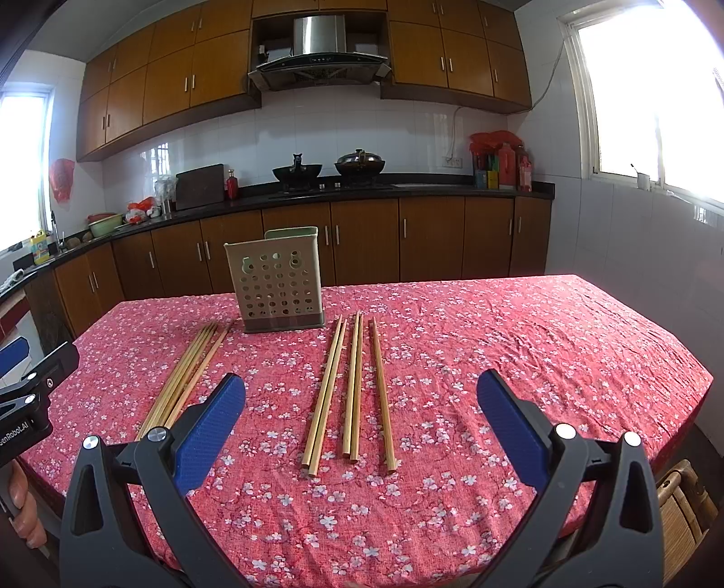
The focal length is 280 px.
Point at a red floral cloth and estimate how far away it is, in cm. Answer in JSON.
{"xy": [544, 352], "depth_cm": 31.6}
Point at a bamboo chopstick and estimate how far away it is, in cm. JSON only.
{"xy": [330, 358], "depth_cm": 33.1}
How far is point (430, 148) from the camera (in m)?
1.860
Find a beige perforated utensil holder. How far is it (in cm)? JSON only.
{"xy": [275, 272], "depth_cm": 36.9}
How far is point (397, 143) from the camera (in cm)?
182.1
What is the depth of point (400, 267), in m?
1.604
